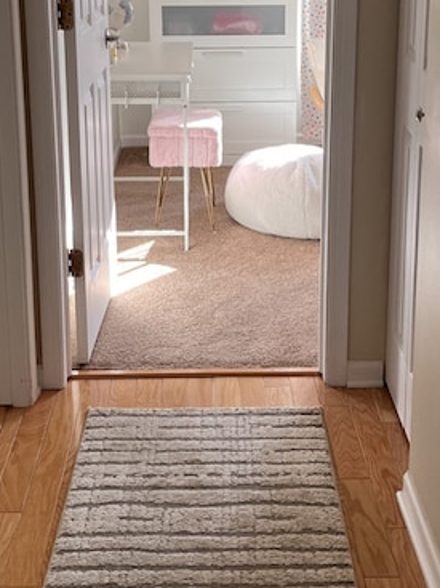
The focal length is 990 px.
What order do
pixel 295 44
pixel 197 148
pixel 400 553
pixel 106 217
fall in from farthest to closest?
pixel 295 44
pixel 197 148
pixel 106 217
pixel 400 553

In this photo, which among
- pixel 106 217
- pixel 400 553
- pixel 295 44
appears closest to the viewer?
pixel 400 553

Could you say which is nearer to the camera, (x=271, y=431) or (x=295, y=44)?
(x=271, y=431)

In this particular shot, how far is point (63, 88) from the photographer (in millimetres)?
2792

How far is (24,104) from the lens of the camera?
2.68 metres

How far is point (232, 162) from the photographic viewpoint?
5.46 metres

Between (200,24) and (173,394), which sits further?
(200,24)

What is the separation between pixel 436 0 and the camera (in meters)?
2.08

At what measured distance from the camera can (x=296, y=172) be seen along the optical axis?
4363mm

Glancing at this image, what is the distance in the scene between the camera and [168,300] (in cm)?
366

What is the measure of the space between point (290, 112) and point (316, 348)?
238cm

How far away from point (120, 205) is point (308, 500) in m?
2.61

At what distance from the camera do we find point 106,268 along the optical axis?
3.49 metres

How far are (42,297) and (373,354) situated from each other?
3.29 feet

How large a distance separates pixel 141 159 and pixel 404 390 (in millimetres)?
3077

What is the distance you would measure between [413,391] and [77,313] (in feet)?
3.85

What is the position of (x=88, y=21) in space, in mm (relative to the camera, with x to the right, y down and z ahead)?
(-413, -851, 3012)

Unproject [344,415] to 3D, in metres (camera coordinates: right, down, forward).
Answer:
(0.36, 0.34, 2.89)

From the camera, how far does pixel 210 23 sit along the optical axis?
17.1 ft

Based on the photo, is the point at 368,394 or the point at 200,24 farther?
the point at 200,24

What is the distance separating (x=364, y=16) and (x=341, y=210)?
555mm

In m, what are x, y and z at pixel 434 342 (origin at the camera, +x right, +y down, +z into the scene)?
(0.46, 0.10, 2.15)

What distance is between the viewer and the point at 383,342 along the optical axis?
9.83 feet
